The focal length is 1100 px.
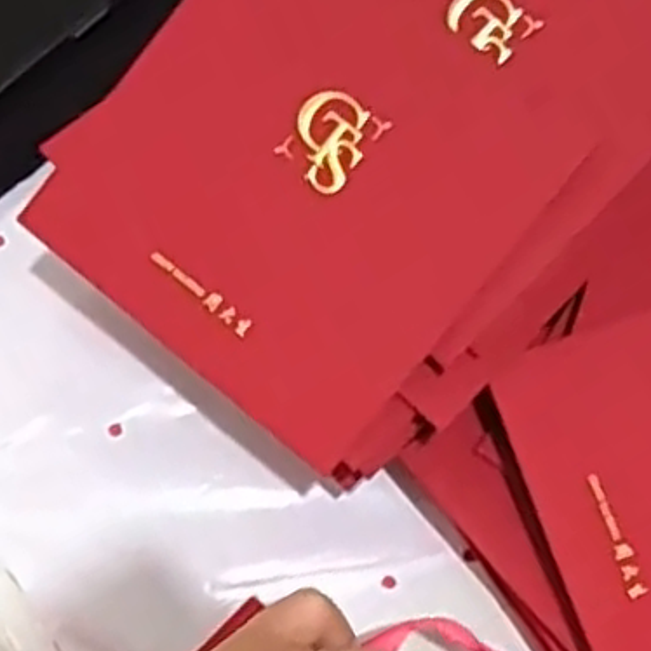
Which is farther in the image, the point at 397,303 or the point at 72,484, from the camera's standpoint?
the point at 72,484

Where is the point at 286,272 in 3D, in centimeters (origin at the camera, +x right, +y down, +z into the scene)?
(-1.3, -1.8, 37.0)

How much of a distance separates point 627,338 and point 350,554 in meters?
0.13

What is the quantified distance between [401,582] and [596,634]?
73 millimetres

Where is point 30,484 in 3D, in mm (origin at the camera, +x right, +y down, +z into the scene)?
(-112, 61, 411)

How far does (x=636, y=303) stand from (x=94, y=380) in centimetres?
20.3

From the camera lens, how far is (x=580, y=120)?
1.198 feet

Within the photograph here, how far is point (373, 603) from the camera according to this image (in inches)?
15.95

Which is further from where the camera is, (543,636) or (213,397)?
(213,397)

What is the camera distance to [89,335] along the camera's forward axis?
0.43 m

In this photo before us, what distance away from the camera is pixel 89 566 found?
39.8cm

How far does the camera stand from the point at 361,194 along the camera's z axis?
1.214 ft

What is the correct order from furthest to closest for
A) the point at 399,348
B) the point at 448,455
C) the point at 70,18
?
1. the point at 70,18
2. the point at 448,455
3. the point at 399,348

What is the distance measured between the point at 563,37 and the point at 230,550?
0.698 ft

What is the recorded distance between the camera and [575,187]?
364 mm

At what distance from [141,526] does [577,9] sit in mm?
236

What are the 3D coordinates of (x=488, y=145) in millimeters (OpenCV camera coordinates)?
(53, -58, 368)

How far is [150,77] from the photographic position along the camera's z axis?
0.38 metres

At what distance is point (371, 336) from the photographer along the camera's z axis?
0.36 m

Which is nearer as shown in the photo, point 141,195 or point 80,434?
point 141,195

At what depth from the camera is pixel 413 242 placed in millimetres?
366

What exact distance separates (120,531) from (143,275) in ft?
0.33

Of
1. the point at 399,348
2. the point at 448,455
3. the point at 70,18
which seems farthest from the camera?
the point at 70,18
